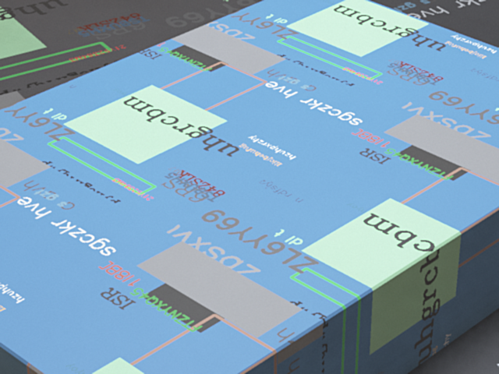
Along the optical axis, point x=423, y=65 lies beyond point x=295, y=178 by 3.3 inches.
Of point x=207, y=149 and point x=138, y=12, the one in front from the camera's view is point x=207, y=149.
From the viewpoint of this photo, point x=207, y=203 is 20.4 inches away.
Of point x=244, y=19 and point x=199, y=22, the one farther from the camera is point x=199, y=22.
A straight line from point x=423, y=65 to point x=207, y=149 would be 4.8 inches long.
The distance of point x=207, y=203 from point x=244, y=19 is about 6.6 inches.
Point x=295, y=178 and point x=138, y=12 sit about 11.4 inches from each other.
